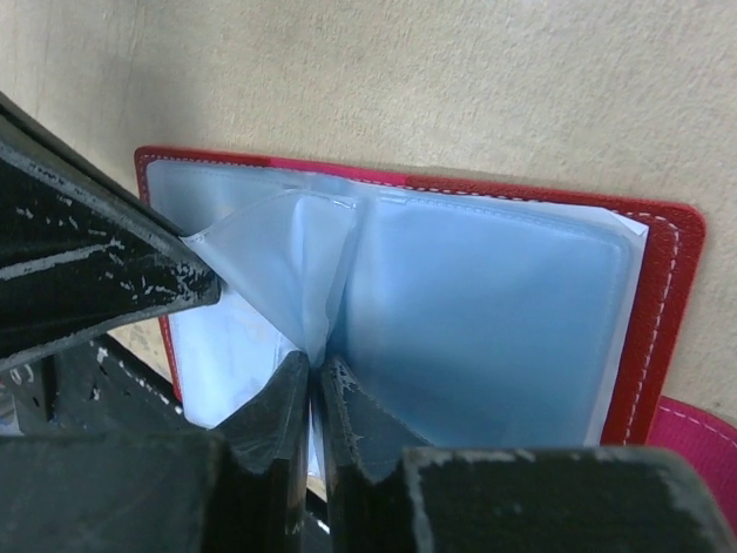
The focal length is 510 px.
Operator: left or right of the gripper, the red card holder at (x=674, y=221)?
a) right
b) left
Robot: a
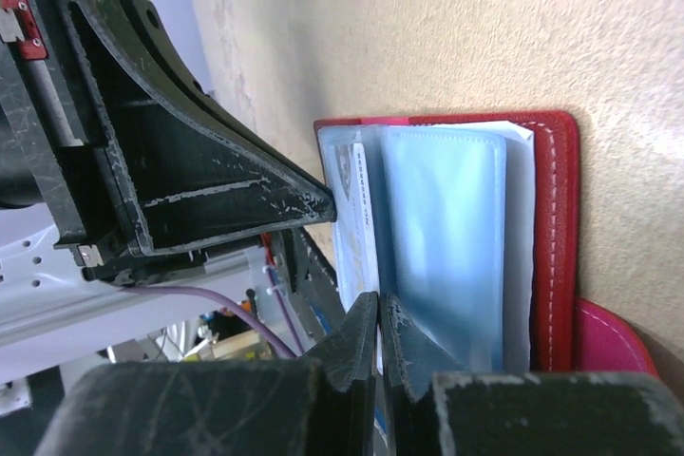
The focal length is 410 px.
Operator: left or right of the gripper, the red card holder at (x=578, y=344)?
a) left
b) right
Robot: b
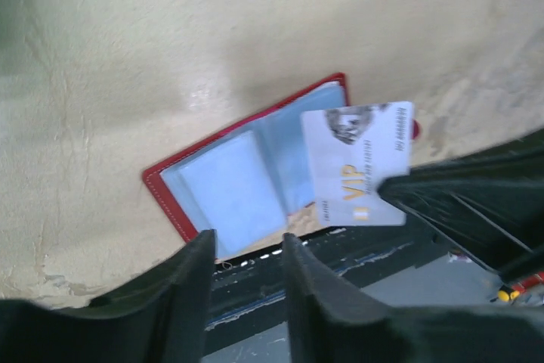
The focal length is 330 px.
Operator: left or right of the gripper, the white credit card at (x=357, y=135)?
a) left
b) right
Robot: b
